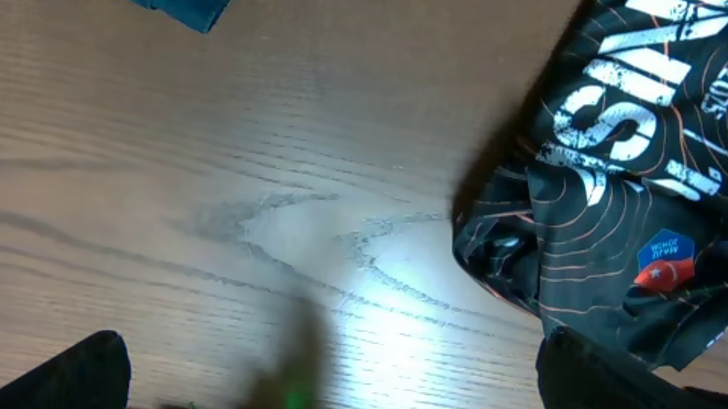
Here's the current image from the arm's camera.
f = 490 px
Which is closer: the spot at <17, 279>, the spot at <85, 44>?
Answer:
spot at <85, 44>
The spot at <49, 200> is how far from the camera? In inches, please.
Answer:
13.1
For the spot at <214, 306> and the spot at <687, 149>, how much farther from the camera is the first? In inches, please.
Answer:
2.6
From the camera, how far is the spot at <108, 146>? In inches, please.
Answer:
12.6
